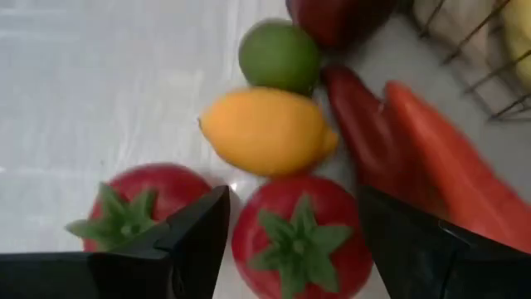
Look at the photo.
Query: Verify: TCP axis passes within 4 centimeters of the red tomato at column 300, row 241.
Result: Yes.
Query: Find the distance between the red tomato at column 300, row 241 and the camera. Report lengths in centimeters.
Result: Roughly 11.9 centimeters.
